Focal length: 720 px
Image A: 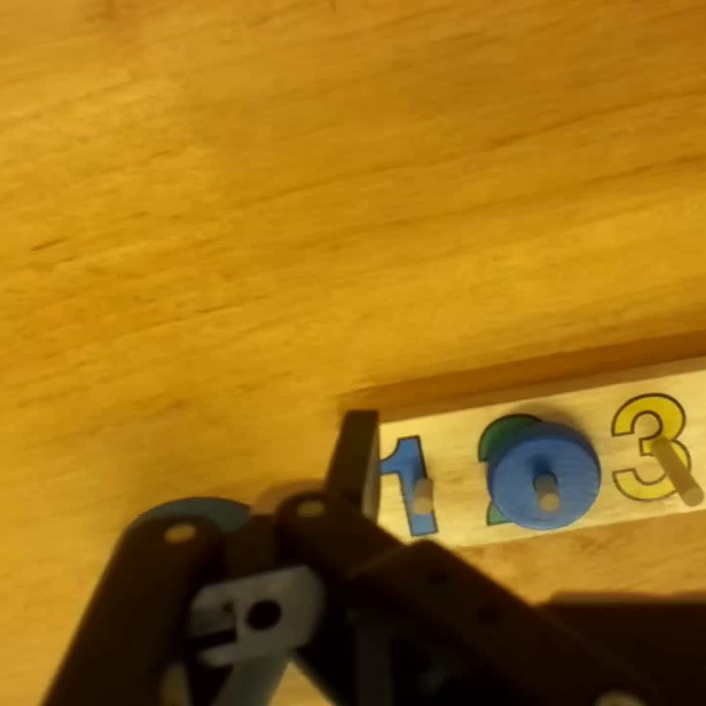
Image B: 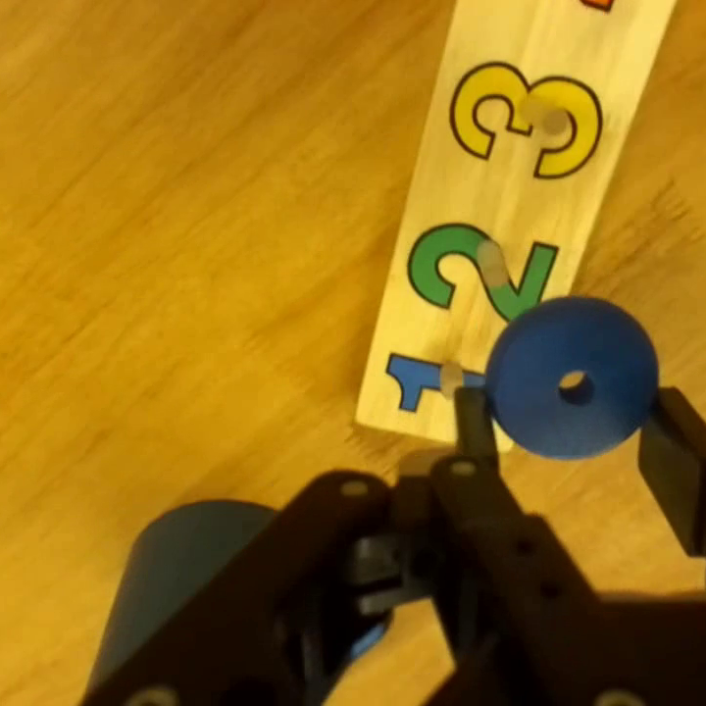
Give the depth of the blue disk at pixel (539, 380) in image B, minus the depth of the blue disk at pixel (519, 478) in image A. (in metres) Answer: -0.075
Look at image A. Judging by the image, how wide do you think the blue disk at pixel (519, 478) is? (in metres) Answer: 0.039
